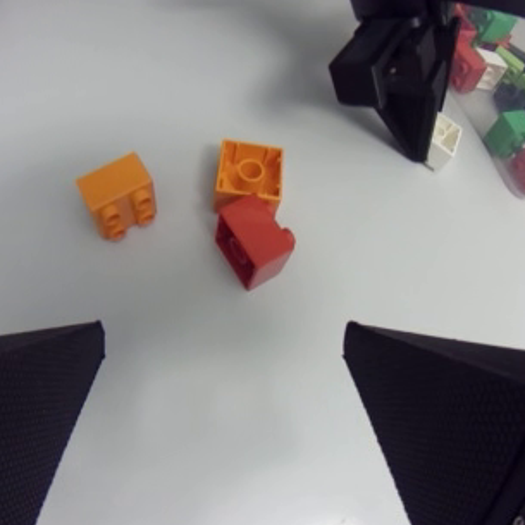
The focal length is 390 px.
Distance from the green brick at 510,133 to the orange brick at 116,188, in cm?
Answer:
About 26.2 cm.
Please work out how wide the orange brick at 116,188 is. Answer in cm.
Answer:
Approximately 3.1 cm.
In terms of distance to the camera, which is greater: the green brick at 510,133 or the orange brick at 116,188?
Answer:
The more distant is the green brick.
